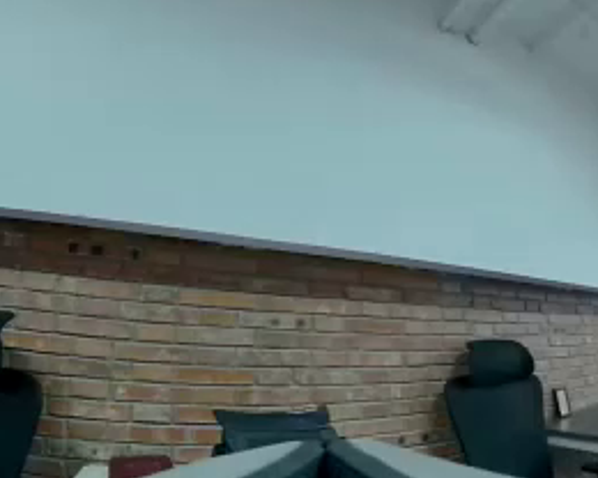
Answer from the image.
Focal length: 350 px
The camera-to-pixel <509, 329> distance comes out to 137.6 centimetres.
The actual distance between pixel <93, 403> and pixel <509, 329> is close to 163.9 centimetres.
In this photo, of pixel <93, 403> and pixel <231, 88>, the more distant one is pixel <231, 88>.
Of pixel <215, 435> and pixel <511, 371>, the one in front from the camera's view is pixel <215, 435>.
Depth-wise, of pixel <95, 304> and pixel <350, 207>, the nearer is pixel <95, 304>.
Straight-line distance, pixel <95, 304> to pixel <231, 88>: 79.4 centimetres.
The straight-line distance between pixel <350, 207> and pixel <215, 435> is 82.5 centimetres.
